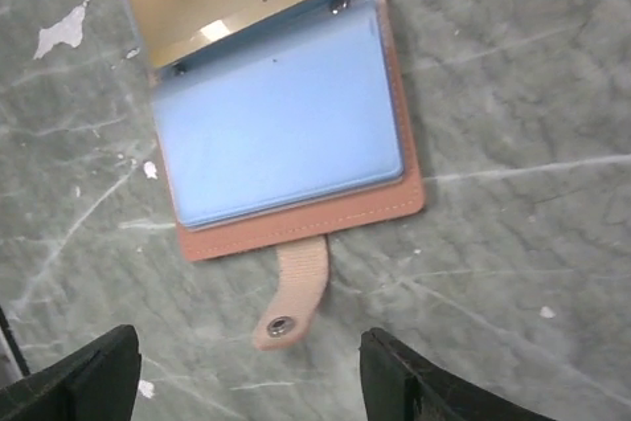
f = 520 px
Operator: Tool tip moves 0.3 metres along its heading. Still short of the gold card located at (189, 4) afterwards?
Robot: no
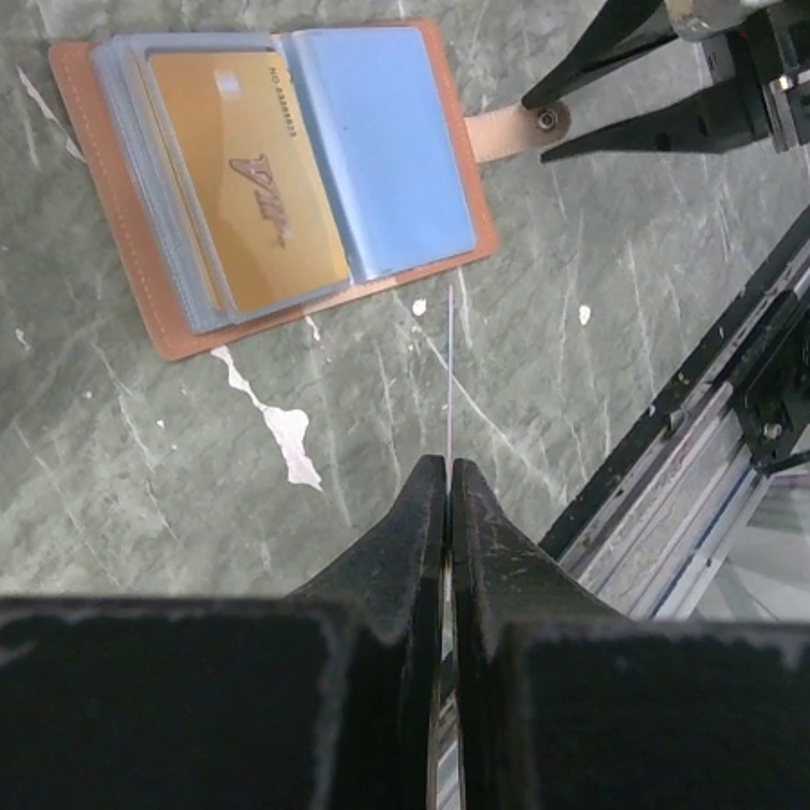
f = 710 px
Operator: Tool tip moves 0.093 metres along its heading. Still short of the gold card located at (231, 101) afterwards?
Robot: yes
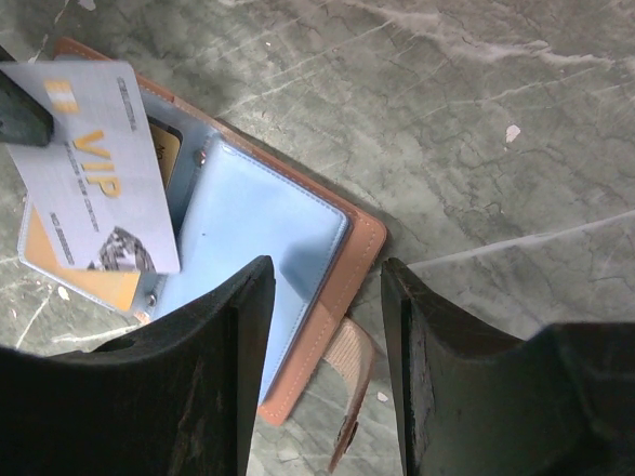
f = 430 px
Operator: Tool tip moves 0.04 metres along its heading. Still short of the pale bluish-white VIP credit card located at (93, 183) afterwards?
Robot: no
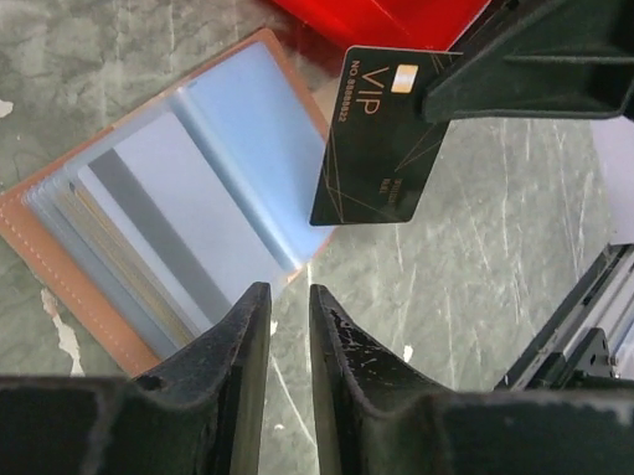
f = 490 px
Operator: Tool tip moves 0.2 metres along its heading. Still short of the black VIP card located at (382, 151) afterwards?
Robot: no
